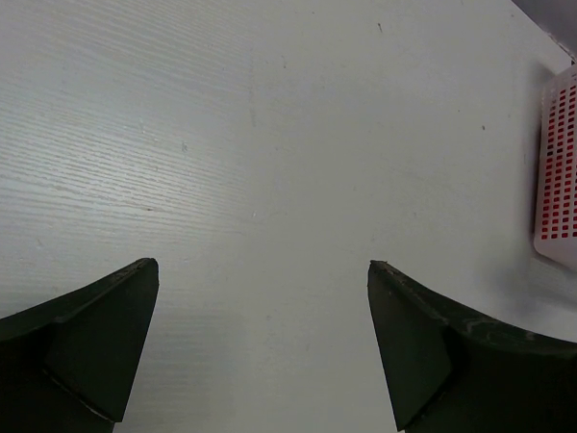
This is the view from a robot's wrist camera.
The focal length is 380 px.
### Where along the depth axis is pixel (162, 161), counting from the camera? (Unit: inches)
10.2

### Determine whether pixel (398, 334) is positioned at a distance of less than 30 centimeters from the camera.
yes

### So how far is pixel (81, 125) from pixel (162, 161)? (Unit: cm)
5.4

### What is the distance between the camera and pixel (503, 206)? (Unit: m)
0.514

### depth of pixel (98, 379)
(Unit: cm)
9.9

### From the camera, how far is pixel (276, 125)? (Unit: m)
0.315

